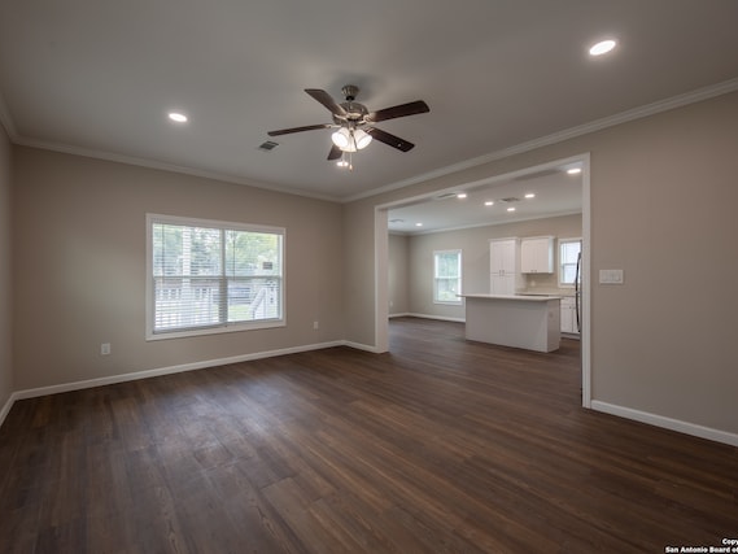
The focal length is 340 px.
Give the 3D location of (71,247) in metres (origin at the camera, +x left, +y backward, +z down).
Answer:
(3.32, -3.75, -0.33)

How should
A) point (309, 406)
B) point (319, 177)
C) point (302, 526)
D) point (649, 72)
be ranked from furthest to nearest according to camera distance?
point (319, 177), point (309, 406), point (649, 72), point (302, 526)

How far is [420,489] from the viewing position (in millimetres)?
2037

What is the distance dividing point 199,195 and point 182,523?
400 cm

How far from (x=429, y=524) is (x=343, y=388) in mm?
2192

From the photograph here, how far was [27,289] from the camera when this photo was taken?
352 centimetres

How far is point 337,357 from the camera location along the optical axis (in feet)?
17.4

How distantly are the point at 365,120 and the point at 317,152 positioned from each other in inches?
59.7

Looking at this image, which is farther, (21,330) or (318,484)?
(21,330)

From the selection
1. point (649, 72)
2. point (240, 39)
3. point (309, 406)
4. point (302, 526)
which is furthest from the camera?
point (309, 406)

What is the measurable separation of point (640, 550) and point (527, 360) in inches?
150

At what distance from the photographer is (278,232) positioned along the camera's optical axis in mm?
5431

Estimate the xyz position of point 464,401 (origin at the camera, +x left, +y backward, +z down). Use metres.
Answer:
(-0.98, -3.50, 1.27)

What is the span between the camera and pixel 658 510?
187 cm

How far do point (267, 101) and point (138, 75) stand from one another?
2.98ft

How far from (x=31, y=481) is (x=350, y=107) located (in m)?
3.20

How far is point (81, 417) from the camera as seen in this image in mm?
3035

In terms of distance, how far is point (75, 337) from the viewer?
148 inches

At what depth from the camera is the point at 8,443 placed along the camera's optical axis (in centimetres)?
254

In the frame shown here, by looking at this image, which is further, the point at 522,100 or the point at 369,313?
the point at 369,313

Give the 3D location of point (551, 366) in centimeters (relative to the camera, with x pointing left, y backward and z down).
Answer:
(-257, -486, 126)

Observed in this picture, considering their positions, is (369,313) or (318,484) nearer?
(318,484)

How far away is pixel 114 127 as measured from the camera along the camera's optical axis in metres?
3.27
